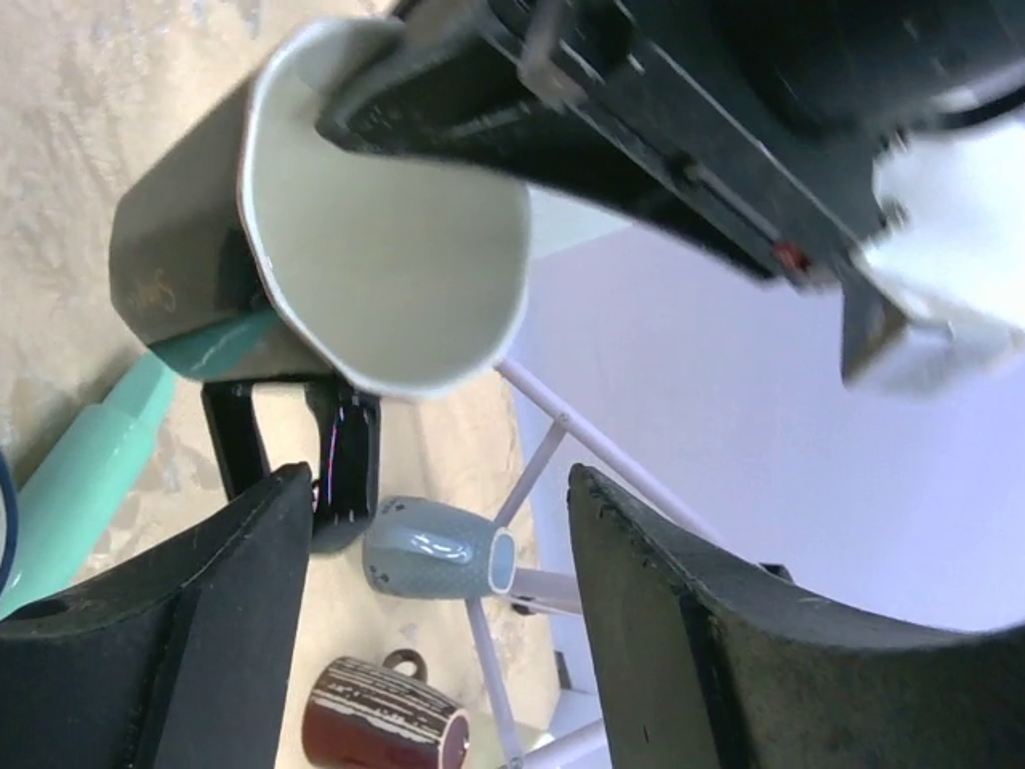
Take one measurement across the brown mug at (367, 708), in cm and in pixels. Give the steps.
Physical size: about 9.3 cm
Edge pixels: (306, 708), (462, 708)
Size in the image = 462 - 306 = 156 px
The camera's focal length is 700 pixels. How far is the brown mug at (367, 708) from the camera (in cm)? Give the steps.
Distance = focal length * physical size / size in the image = 700 * 9.3 / 156 = 41.7 cm
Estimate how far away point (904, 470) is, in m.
0.594
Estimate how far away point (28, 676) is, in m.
0.054
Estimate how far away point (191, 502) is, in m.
0.335
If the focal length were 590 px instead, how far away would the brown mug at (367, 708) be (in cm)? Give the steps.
Distance = focal length * physical size / size in the image = 590 * 9.3 / 156 = 35.2 cm
